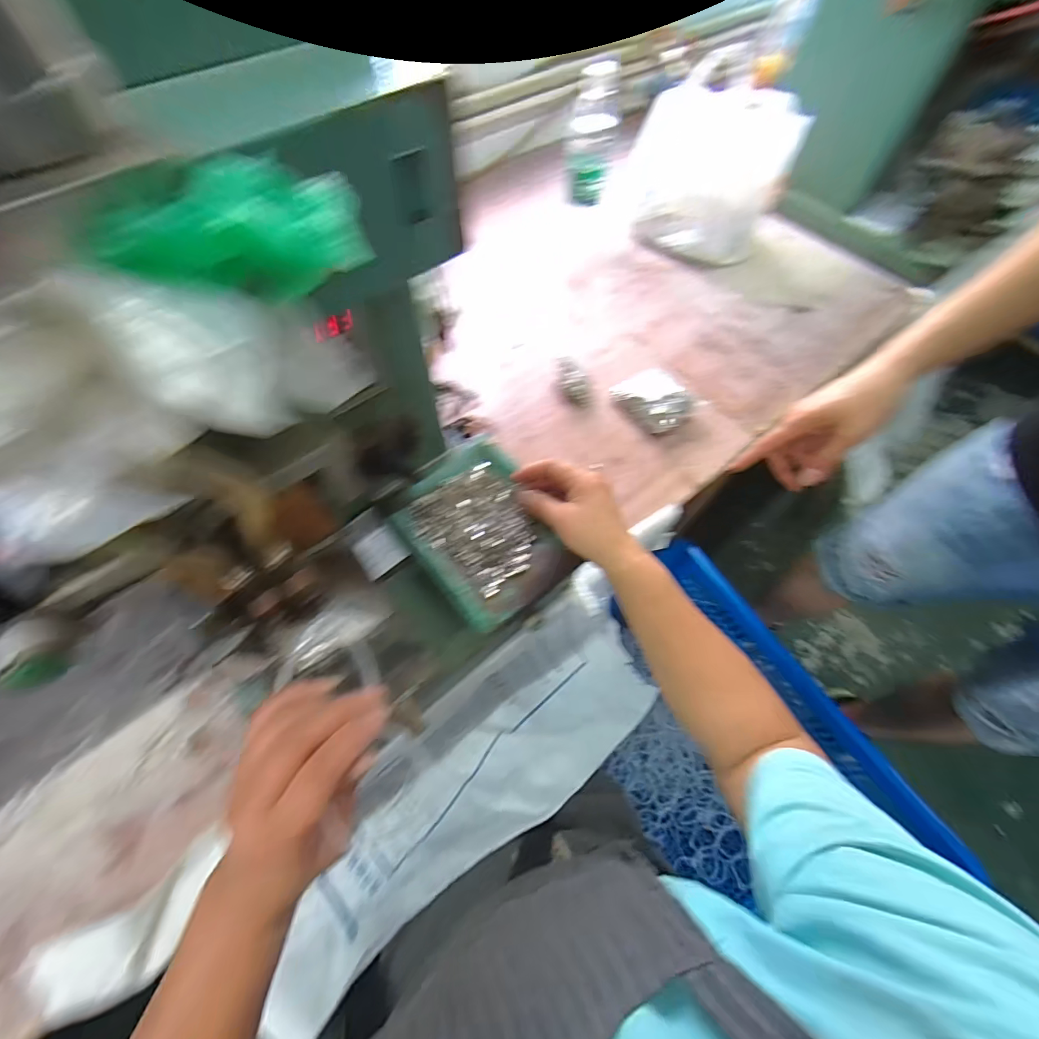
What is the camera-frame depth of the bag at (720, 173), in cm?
70.8
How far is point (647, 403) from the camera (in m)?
0.584
